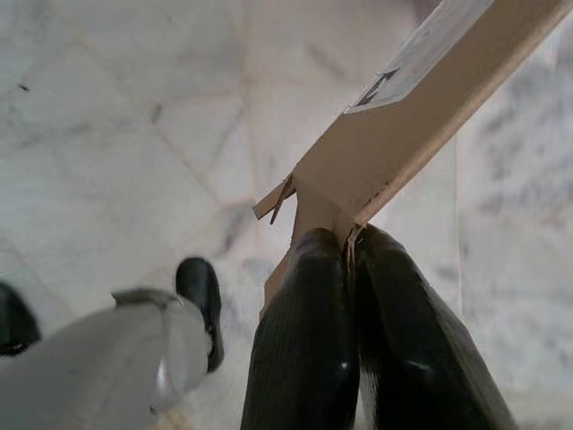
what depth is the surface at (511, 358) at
~72.0 cm
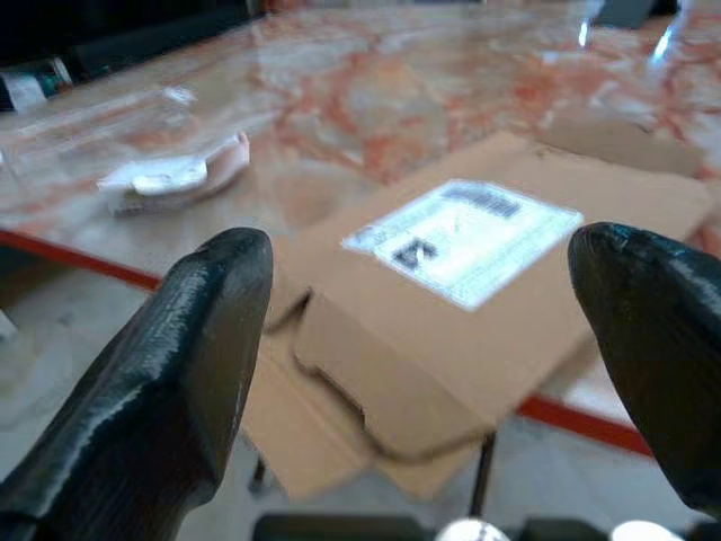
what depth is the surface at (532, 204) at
~25.8 cm
